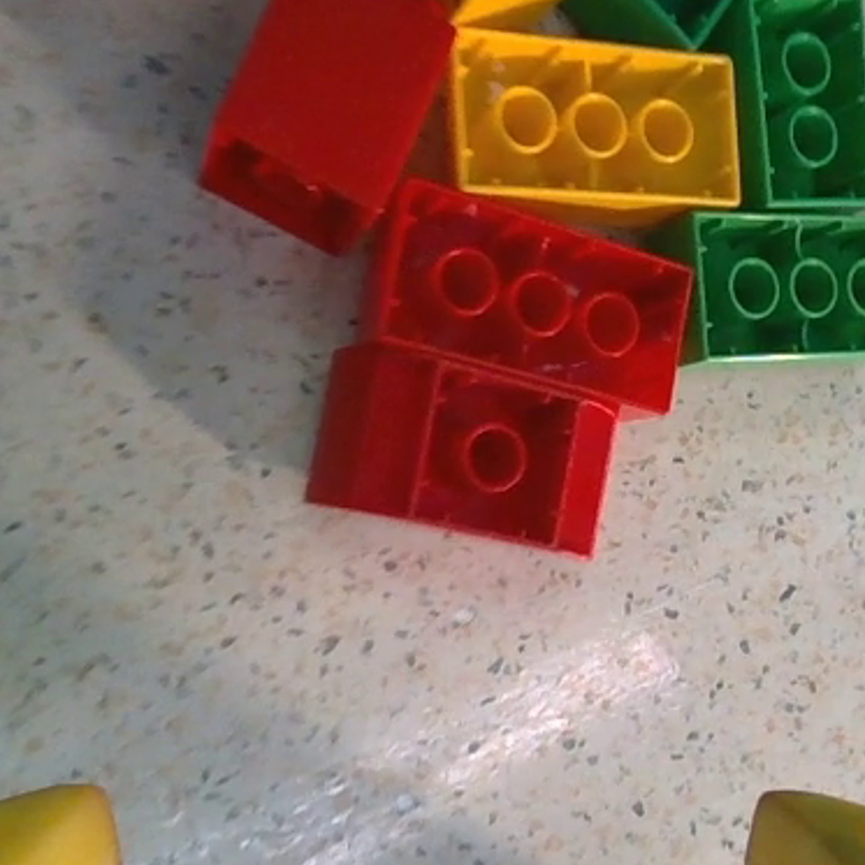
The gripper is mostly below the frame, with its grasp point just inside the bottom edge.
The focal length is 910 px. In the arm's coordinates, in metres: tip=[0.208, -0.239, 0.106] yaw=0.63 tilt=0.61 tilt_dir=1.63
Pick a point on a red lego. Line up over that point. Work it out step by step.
Red lego: at (342, 68)
Spot straight below the gripper: (266, 687)
Gap right in the picture ≈ 0.006 m
Gap up in the picture ≈ 0.111 m
Picture right, in the arm's axes = (cos(yaw), sin(yaw)) = (cos(0.63), sin(0.63)) = (0.808, 0.589)
Picture up, in the arm's axes = (-sin(yaw), cos(yaw)) = (-0.589, 0.808)
Move = gap right · picture right + gap up · picture up = 0.006 · (0.808, 0.589) + 0.111 · (-0.589, 0.808) = (-0.061, 0.093) m
Target = tip + move = (0.208, -0.239) + (-0.061, 0.093) = (0.147, -0.146) m
Distance to move = √((-0.061)² + 0.093²) = 0.111 m
Already lined up (within 0.02 m)? 0.111 ≥ 0.02, so no
